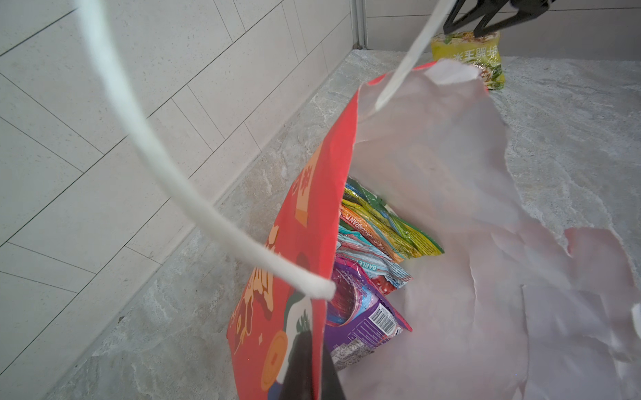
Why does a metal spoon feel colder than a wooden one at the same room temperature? Metal conducts heat away from the skin faster than wood does.
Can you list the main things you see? Paper bag, colourful packets, rope handles, pale wall
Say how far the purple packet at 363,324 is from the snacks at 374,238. About 10.2 centimetres
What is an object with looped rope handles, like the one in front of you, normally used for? Carrying things
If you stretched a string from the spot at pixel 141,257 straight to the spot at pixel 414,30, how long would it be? About 86.1 centimetres
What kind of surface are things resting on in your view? They are resting on a grey, marbled surface.
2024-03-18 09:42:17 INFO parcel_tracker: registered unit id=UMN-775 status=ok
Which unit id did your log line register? The registered unit id is UMN-775.
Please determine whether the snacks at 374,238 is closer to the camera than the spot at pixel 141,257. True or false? True
